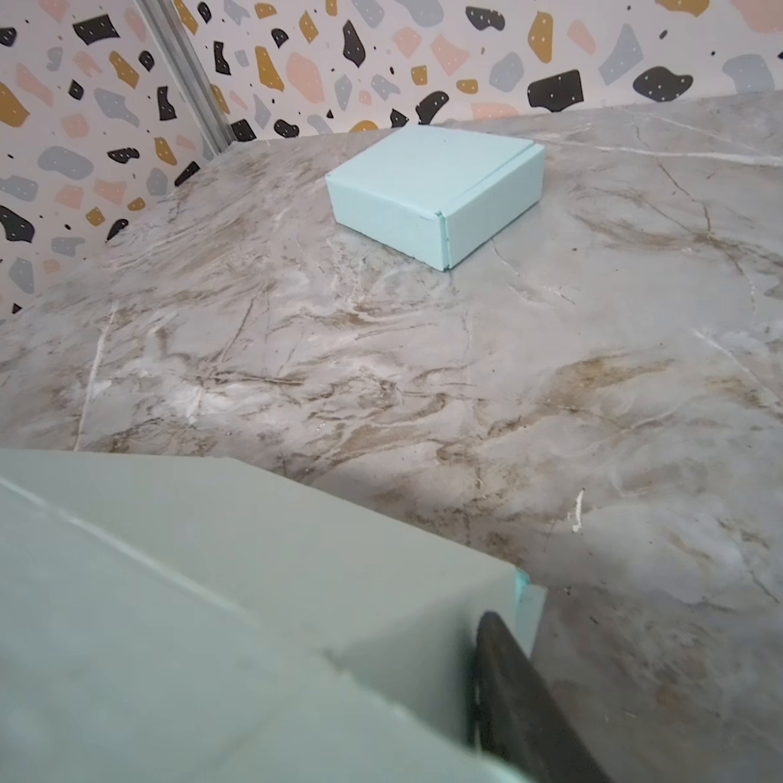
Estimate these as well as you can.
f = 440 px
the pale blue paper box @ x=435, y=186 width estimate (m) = 0.169
